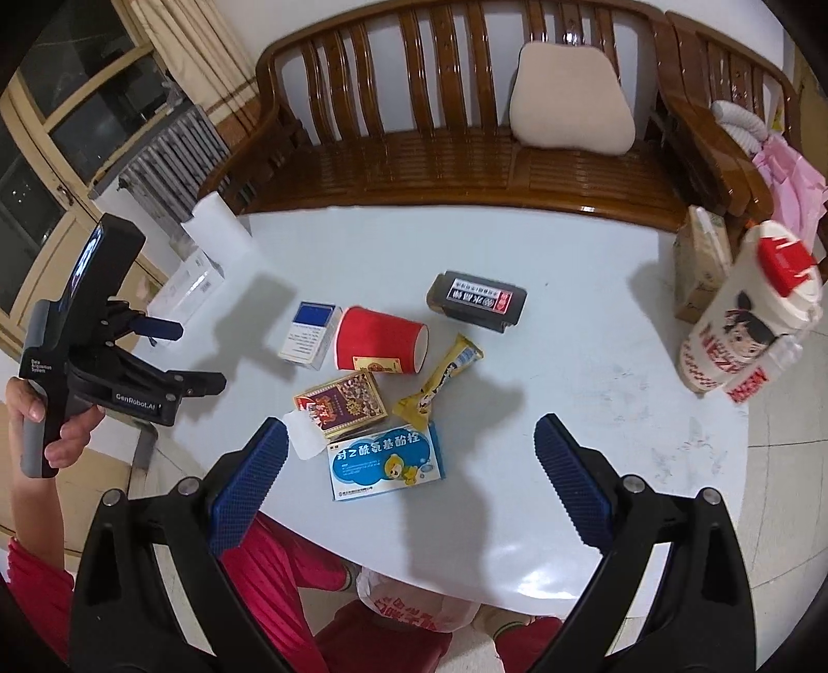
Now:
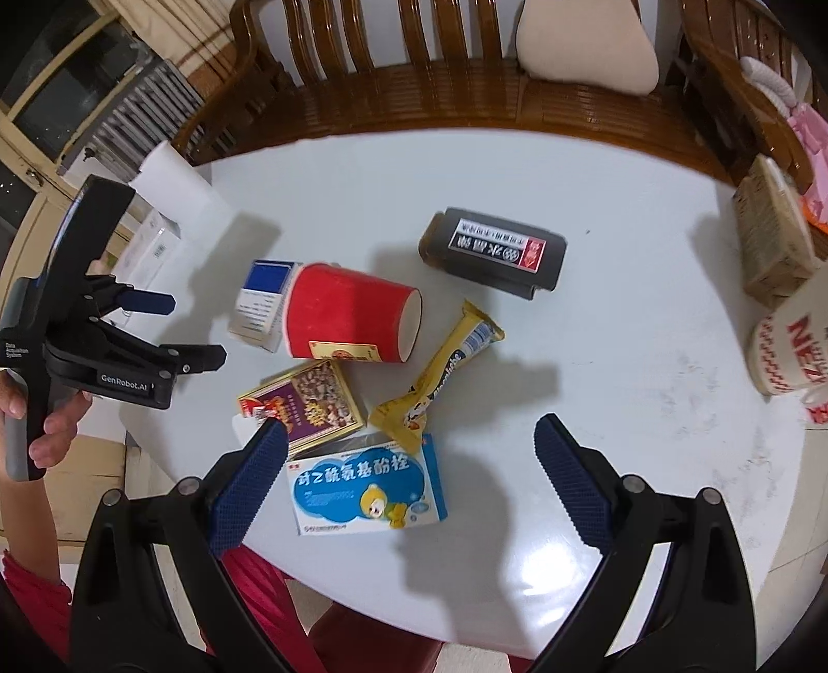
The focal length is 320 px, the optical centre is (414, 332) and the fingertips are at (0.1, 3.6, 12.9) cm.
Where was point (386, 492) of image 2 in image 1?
[403, 458]
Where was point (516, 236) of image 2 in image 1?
[492, 290]
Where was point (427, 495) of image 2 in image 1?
[432, 459]
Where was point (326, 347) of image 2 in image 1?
[365, 361]
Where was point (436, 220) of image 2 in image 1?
[438, 279]
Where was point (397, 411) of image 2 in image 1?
[412, 402]
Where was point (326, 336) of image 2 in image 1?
[365, 353]
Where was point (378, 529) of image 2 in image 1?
[395, 487]
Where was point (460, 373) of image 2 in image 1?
[453, 381]
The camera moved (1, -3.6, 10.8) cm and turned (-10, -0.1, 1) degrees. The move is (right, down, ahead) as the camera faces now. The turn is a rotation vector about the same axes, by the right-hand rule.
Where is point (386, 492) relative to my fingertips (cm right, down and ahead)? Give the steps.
In image 1: (403, 458)
Lens distortion: small
With the camera's turn undone = (403, 458) rotated by (10, 0.1, -1) degrees = (406, 397)
Disparity in y = 397 − 492 = -95 px
Pixels from centre = 397 − 332 = 65 px
Depth = (focal length × move down − pixels from centre × move ahead) ÷ disparity = (320 × (-3.6) − 65 × 10.8) ÷ (-95) = (-1152 − 702) ÷ (-95) = -1854 ÷ (-95) = 19.5 cm
Right of the camera ≈ -1.8 cm
Down from the camera ≈ 10.7 cm
Offset = (right, down, depth) − fingertips = (-1.8, 10.7, 19.5) − (0.1, 3.6, 12.9) = (-1.9, 7.1, 6.6) cm
Between the fingers? no
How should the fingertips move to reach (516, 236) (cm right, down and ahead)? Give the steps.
In image 1: (492, 290)
Lens distortion: too large to triangulate
Depth ≈ 21.9 cm
Right of the camera ≈ 7.5 cm
Down from the camera ≈ -7.0 cm
Offset = (right, down, depth) − fingertips = (7.5, -7.0, 21.9) − (0.1, 3.6, 12.9) = (7.4, -10.6, 9.0) cm
Between the fingers? no
